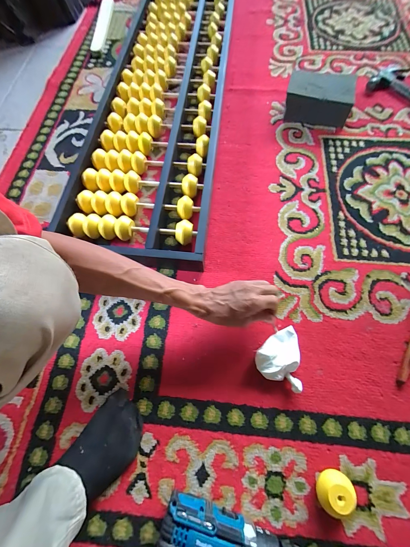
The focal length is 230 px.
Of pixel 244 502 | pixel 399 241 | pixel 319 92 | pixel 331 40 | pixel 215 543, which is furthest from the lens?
pixel 331 40

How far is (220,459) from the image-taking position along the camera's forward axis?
34.3 cm

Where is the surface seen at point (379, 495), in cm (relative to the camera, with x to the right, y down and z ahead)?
(24.7, 31.3, 32.2)

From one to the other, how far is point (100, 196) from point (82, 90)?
0.471 m

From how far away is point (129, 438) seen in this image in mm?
340

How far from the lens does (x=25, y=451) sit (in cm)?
35.5

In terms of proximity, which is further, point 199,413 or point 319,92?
point 319,92

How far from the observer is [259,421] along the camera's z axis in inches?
14.15

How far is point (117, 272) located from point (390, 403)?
46.3cm

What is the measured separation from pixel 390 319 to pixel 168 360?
1.315 ft

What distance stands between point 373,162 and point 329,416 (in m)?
0.554

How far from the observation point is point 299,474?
33.4cm

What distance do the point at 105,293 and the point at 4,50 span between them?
3.808 feet

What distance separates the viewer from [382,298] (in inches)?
16.62

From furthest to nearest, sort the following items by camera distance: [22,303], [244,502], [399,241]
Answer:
[399,241] > [244,502] > [22,303]

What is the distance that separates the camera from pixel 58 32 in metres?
0.862

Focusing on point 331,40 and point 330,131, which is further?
point 331,40

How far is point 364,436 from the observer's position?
1.140 ft

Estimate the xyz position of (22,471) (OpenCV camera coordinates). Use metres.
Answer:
(-0.276, 0.300, 0.345)

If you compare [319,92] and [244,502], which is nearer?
[244,502]

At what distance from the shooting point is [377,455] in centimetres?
33.9

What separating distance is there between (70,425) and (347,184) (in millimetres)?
712

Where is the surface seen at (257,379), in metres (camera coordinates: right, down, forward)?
(0.087, 0.177, 0.379)
